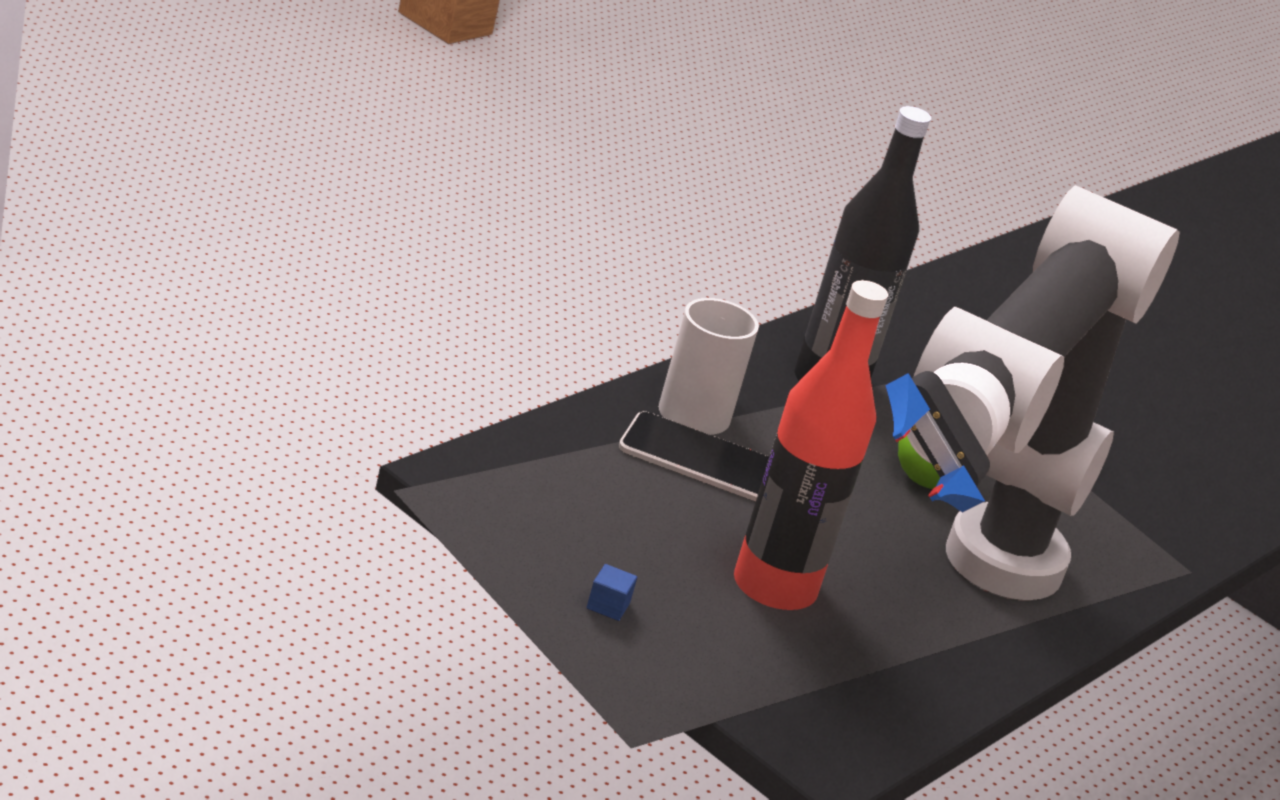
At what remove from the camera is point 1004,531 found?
2.200 metres

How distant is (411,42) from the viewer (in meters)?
4.389

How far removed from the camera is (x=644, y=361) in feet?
11.925

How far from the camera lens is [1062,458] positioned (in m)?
2.139

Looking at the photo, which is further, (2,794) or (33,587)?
(33,587)

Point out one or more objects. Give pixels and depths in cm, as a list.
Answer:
- cube (611,592): 203.5 cm
- mug (708,365): 228.3 cm

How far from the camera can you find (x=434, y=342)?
3544 millimetres

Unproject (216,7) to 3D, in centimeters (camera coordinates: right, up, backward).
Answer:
(-74.7, 69.3, -432.6)

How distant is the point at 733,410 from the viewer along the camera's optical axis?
2.337 meters

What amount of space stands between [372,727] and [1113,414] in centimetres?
91.3

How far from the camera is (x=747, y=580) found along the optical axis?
211.6 cm

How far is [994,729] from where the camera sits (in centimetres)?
205.3

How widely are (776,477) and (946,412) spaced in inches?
12.37

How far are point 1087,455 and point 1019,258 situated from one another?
27.52 inches

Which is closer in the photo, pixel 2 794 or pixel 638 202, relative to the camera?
pixel 2 794

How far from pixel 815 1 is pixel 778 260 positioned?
1163 mm

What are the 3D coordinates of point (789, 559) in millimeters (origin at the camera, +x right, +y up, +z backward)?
(127, -136, -2086)

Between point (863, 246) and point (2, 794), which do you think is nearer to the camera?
point (863, 246)
